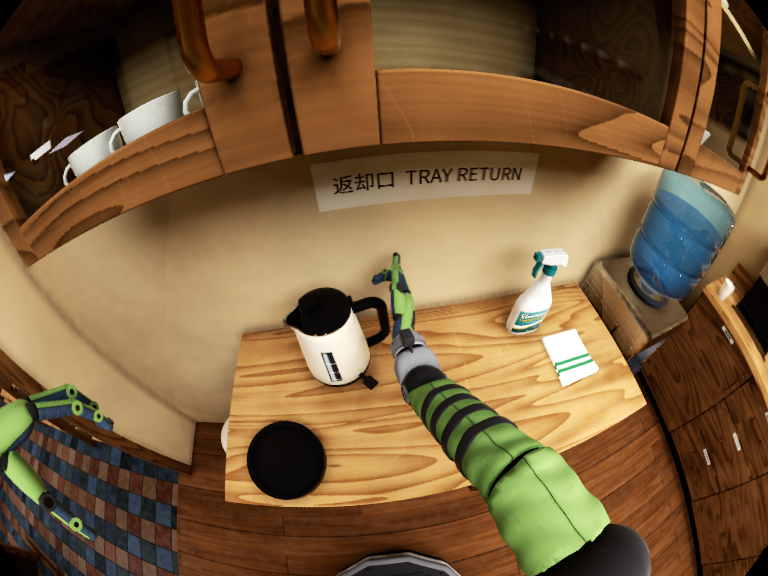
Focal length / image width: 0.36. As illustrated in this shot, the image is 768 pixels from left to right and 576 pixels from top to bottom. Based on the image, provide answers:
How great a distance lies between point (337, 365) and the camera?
56.1cm

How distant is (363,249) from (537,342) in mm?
519

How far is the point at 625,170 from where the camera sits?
1.640ft

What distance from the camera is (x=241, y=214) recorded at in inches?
19.30

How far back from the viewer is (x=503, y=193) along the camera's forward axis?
537 millimetres

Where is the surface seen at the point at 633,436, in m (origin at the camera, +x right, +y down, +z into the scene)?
(1.552, 0.924, 1.052)

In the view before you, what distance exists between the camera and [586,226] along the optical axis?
63.2cm

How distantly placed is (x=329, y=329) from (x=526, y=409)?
0.479 m

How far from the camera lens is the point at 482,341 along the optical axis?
685mm

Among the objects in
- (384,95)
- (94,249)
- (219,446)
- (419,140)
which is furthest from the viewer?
(219,446)

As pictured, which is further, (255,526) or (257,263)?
(255,526)

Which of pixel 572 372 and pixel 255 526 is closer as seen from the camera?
pixel 572 372

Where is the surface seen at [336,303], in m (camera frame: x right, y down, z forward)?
(-0.092, 0.030, 0.532)

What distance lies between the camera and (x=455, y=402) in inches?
12.29

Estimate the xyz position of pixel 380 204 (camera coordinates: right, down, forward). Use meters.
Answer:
(-0.007, -0.163, 0.528)

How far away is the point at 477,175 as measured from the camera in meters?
0.501

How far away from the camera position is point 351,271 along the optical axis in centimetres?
64.4

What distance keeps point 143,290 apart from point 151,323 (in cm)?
16.2

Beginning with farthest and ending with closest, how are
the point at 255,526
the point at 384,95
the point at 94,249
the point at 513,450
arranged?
1. the point at 255,526
2. the point at 94,249
3. the point at 513,450
4. the point at 384,95

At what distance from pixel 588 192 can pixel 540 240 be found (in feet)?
0.625

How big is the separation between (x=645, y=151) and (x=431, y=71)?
0.213m

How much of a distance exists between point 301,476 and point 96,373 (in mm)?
1079

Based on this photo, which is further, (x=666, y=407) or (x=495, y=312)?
(x=666, y=407)
